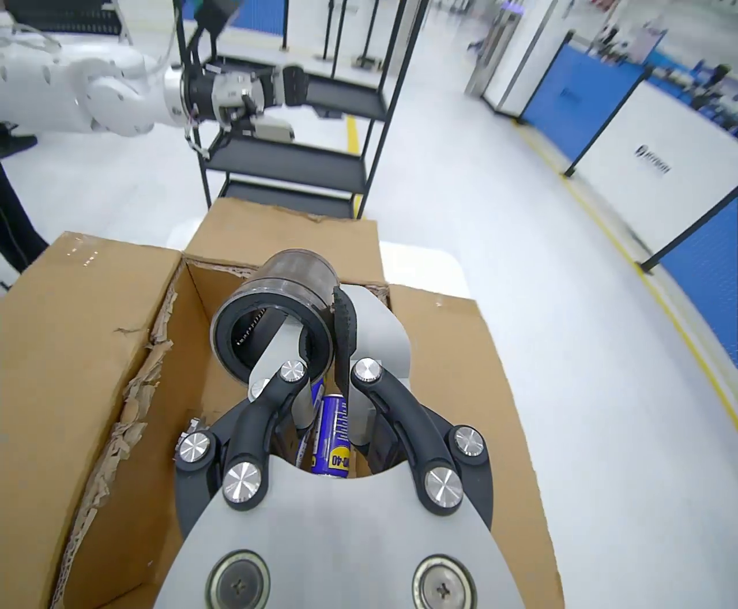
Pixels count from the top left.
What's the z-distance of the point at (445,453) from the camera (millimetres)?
77
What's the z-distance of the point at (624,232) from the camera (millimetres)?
2317
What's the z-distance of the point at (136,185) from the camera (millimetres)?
1507
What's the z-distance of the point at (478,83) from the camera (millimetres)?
3560
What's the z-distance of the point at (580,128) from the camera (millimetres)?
2727
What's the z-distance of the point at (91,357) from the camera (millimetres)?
225
